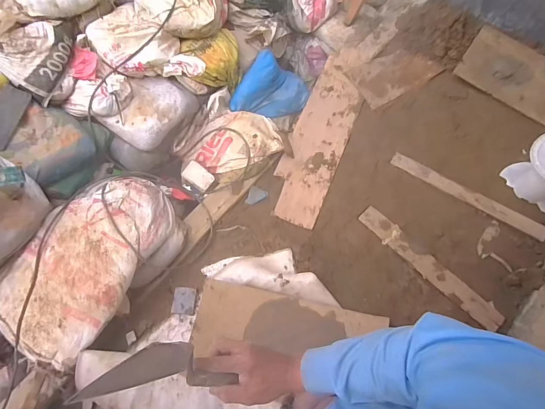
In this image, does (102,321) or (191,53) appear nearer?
(102,321)

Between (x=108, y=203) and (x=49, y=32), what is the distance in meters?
0.812

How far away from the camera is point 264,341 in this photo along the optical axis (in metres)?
1.358

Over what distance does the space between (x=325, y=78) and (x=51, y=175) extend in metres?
1.534

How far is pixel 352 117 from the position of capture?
1868mm

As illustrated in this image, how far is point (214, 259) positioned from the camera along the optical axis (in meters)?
1.543

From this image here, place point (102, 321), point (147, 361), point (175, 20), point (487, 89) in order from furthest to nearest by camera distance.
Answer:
point (487, 89) > point (175, 20) > point (102, 321) > point (147, 361)

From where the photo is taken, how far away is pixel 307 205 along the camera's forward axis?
1658 millimetres

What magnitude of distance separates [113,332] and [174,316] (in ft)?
0.838

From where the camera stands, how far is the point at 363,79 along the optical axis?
1950 millimetres

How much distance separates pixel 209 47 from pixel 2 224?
1217mm

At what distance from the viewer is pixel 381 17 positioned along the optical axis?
218.9cm

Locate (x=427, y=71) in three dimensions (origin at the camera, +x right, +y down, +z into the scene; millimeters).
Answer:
(948, -816, 1956)

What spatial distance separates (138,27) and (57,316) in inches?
52.23

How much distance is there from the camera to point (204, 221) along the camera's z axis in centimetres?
159.4

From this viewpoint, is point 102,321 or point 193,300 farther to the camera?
point 193,300

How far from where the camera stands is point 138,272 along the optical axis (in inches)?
55.37

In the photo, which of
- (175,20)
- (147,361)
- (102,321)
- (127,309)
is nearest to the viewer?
(147,361)

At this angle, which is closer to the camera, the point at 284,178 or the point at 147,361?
the point at 147,361

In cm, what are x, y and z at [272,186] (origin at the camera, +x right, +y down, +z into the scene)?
(-0.1, -9.7, 168.8)

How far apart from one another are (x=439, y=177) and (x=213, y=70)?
51.71 inches

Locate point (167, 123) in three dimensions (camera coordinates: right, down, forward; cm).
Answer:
(-50.9, -39.2, 154.0)

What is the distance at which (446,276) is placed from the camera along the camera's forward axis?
1.485 meters
